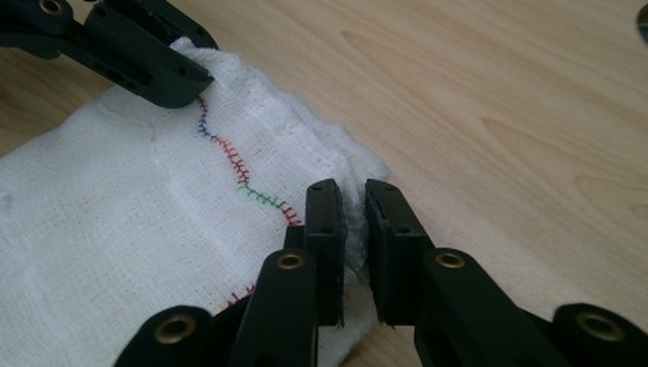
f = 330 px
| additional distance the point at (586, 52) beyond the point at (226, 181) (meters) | 0.04 |
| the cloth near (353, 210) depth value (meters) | 0.09 |
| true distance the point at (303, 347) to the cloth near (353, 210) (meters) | 0.05 |
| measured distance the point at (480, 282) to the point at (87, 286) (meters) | 0.10 |
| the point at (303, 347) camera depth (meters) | 0.05 |
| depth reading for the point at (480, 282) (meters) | 0.06 |
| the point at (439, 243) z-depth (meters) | 0.12 |
